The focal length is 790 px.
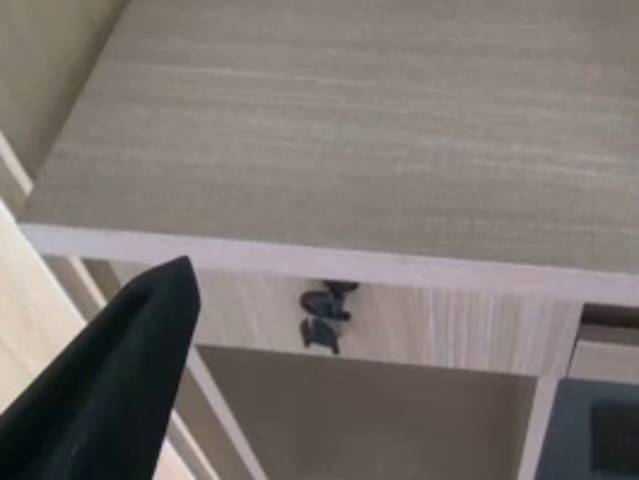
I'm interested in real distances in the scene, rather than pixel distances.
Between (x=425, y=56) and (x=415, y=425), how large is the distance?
0.587 meters

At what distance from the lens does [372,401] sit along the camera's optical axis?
3.318ft

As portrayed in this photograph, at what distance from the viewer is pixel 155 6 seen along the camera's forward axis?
57.5 centimetres

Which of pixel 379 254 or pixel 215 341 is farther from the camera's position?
pixel 215 341

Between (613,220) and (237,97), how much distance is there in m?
0.237

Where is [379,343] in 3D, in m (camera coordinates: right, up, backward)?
(0.040, -0.070, -0.528)

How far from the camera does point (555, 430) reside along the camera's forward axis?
3.602 feet

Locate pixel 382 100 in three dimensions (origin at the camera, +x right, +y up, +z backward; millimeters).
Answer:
(39, 83, -496)

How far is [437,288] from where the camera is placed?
0.435m

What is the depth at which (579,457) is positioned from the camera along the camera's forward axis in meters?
1.069

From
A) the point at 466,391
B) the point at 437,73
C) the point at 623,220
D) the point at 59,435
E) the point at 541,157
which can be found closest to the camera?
the point at 59,435

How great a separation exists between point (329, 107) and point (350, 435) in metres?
0.587

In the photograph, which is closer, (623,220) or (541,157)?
(623,220)

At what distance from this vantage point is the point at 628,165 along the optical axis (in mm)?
444

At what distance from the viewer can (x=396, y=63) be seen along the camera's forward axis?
1.693 ft

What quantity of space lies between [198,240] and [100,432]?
0.351 meters

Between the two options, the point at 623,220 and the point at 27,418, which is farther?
the point at 623,220

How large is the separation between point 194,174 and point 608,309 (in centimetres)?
26.4

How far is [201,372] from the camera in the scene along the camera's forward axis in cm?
65.9

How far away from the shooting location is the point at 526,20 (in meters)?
0.532

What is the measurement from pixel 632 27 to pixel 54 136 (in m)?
0.376

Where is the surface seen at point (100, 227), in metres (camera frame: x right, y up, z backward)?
(-0.117, 0.005, -0.456)

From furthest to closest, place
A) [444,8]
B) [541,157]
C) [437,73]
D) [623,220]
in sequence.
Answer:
[444,8] > [437,73] > [541,157] > [623,220]
